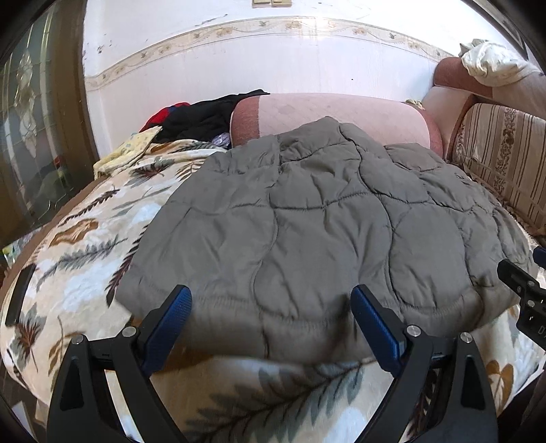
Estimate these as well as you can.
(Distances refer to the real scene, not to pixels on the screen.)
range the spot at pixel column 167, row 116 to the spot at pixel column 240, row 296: 87.6 centimetres
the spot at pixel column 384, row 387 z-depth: 11.7 centimetres
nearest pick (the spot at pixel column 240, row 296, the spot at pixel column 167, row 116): the spot at pixel column 240, row 296
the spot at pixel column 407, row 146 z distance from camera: 27.0 centimetres
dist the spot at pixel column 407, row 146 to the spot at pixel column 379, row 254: 24.9 centimetres
